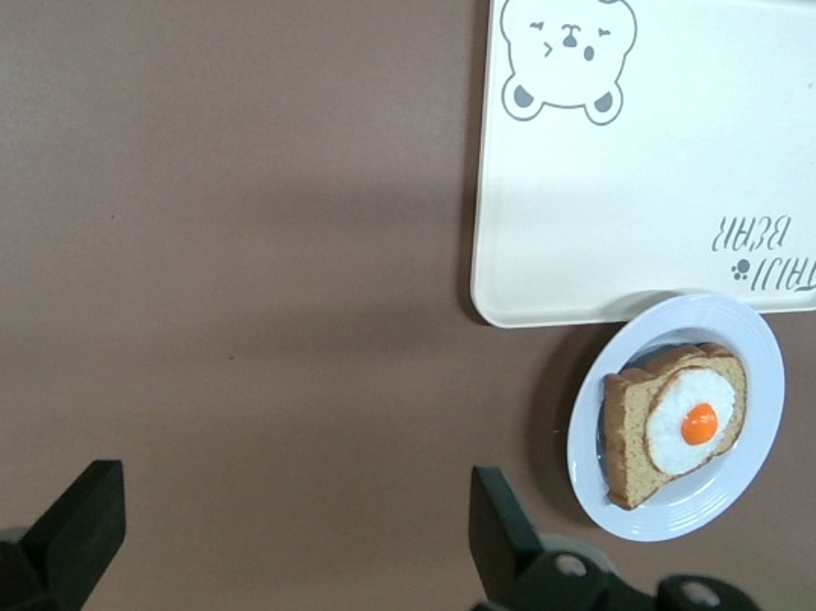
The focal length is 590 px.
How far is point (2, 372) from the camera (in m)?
0.370
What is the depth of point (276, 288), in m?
0.408
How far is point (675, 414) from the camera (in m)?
0.463
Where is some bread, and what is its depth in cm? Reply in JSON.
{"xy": [636, 391], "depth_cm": 45.0}
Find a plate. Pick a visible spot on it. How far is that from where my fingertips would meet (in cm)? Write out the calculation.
Where the fingertips would meet: pixel (298, 495), depth: about 16.4 cm
Plate: pixel (696, 498), depth: about 51.7 cm
Forward = object depth - fingertip depth = 51.7 - 16.4 = 35.3 cm
Right of the fingertips: about 33.1 cm
Down from the fingertips: about 13.7 cm
Distance = sqrt(forward^2 + right^2 + down^2) = sqrt(35.3^2 + 33.1^2 + 13.7^2) = 50.3 cm
